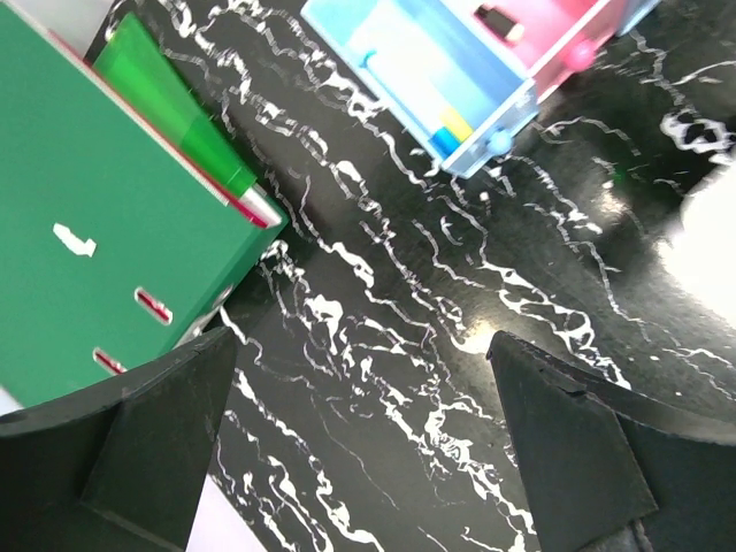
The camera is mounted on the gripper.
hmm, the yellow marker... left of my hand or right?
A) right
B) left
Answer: A) right
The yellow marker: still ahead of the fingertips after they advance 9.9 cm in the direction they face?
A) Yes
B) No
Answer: A) Yes
